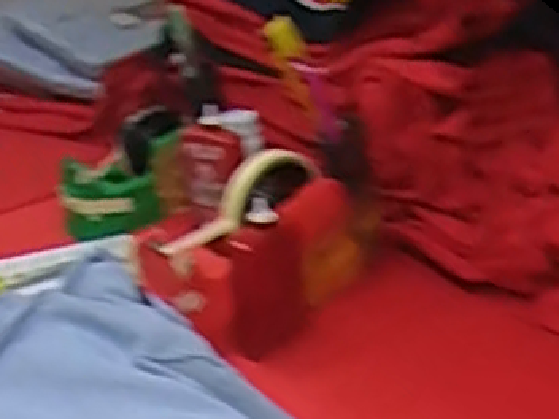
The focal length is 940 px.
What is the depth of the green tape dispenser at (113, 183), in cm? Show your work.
Opposite edges: (129, 116), (129, 233)
Real size ~ 11.2 cm
Size in the image = 233 - 116 = 117 px
Distance = focal length * real size / size in the image = 940 * 11.2 / 117 = 90.0 cm
